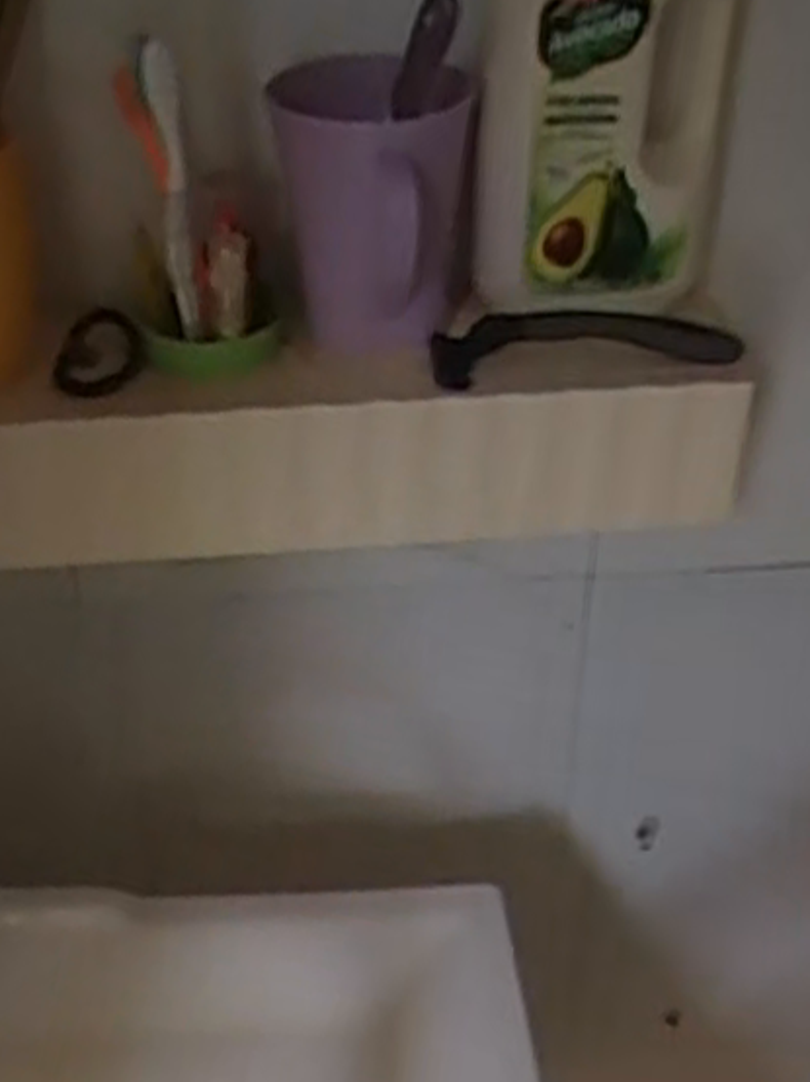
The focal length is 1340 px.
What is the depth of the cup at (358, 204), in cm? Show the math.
Edges: (369, 53), (369, 353)
Actual size across the line of sight ≈ 13.3 cm
Size in pixels = 353 - 53 = 300 px
Distance from the camera = focal length * actual size / size in pixels = 1340 * 13.3 / 300 = 59.4 cm
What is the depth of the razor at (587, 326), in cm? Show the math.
Edges: (429, 360), (736, 332)
Actual size across the line of sight ≈ 13.7 cm
Size in pixels = sqrt((736 - 429)^2 + (360 - 332)^2) = 308 px
Distance from the camera = focal length * actual size / size in pixels = 1340 * 13.7 / 308 = 59.6 cm
